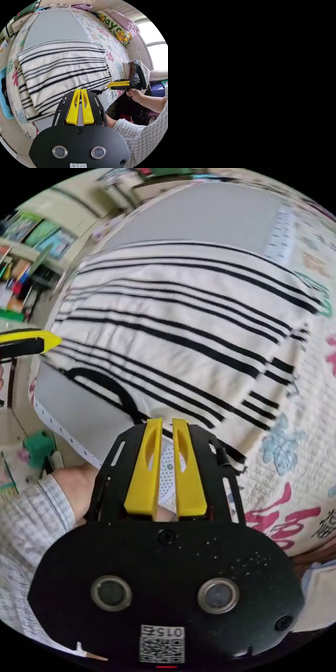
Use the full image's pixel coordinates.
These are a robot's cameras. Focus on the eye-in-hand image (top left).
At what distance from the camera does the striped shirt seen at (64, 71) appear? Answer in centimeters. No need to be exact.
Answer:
about 20 cm
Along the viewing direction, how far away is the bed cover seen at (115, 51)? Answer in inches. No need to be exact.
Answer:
about 18 in
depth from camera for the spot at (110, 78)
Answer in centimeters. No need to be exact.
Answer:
about 35 cm
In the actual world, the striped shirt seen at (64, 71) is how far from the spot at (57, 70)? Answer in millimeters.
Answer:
about 30 mm
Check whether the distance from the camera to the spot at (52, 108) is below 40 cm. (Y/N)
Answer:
Y
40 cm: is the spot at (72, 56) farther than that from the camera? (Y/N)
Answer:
N
